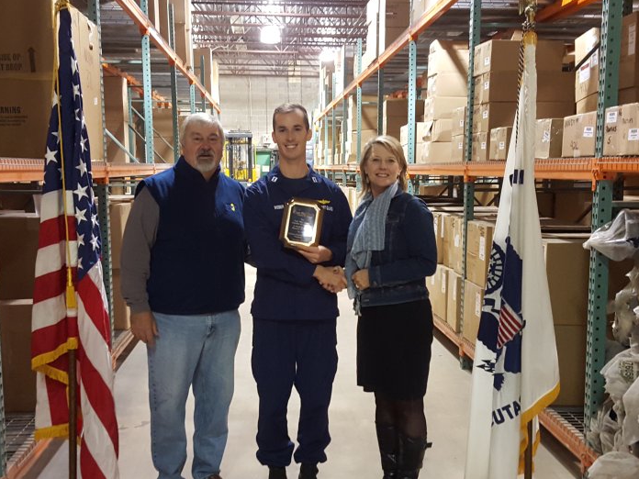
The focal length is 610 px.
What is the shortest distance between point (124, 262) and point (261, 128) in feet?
82.1

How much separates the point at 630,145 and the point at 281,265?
1657mm

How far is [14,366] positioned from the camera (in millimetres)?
3526

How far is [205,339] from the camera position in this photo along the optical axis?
2.97 m

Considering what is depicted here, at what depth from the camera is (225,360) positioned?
3.04 m

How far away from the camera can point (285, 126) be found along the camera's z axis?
272cm

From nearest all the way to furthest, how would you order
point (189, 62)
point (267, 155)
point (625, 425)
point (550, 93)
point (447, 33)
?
1. point (625, 425)
2. point (550, 93)
3. point (447, 33)
4. point (189, 62)
5. point (267, 155)

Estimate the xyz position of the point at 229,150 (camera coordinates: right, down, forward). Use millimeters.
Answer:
(-2656, -2652, 18239)

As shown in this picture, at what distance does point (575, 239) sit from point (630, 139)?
1073mm

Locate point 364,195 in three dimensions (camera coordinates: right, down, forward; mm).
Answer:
(214, -210, 2960)

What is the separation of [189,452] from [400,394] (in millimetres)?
1558

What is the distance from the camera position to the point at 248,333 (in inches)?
250

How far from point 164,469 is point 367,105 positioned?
8.10 metres

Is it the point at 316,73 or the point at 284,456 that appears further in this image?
the point at 316,73

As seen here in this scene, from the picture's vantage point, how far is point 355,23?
1868cm

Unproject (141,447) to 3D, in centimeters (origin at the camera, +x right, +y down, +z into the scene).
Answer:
(-107, 125, 368)

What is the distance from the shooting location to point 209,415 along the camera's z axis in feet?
10.0

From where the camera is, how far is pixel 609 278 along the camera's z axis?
11.4 feet

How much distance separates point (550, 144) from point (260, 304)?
2.11m

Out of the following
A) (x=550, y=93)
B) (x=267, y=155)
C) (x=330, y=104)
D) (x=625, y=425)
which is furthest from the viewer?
(x=267, y=155)

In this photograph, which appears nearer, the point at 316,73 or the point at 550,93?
the point at 550,93

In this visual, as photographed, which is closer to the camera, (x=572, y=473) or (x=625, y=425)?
(x=625, y=425)

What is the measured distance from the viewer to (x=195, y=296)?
286cm
